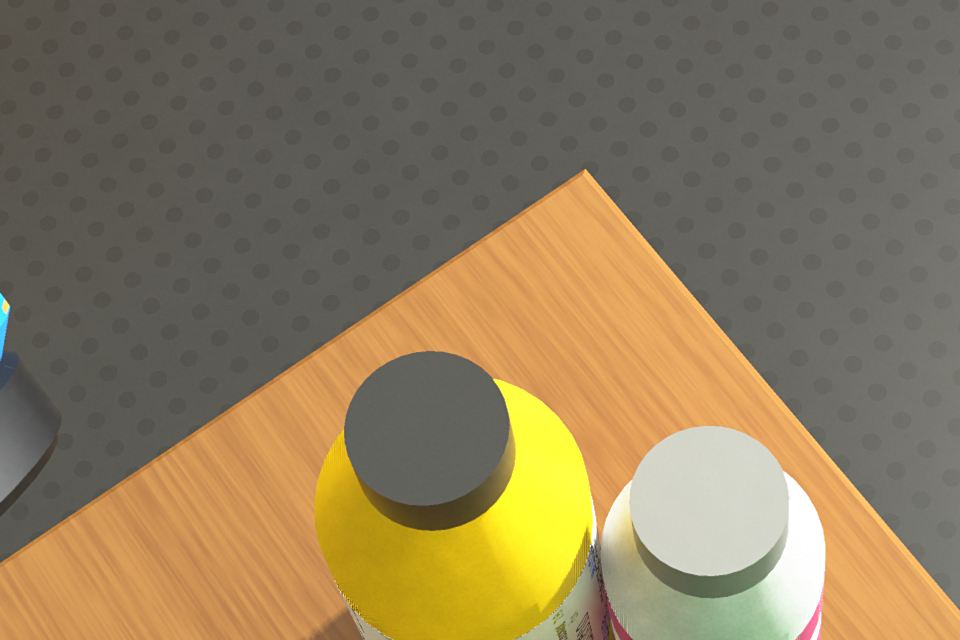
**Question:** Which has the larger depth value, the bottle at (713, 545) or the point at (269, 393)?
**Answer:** The point at (269, 393)

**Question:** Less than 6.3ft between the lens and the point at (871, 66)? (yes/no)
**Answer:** Yes

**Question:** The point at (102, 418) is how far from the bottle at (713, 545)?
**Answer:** 3.1ft

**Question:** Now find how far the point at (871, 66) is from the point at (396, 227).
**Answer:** 1.0ft

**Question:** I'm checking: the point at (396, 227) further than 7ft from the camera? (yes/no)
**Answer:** No

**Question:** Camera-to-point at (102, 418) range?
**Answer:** 4.5ft

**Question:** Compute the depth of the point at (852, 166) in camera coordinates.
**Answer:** 4.5ft

